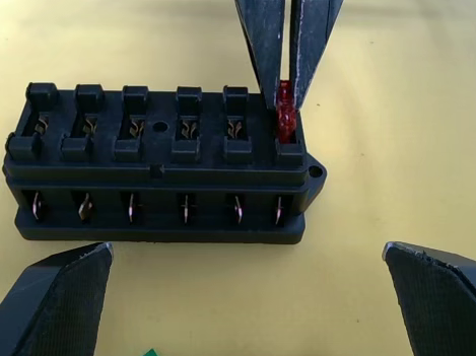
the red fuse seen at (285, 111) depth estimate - 12.1 cm.
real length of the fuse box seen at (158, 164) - 10.4 cm.
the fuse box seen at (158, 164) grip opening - 5.1 cm.
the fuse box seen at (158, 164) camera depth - 12.0 cm.
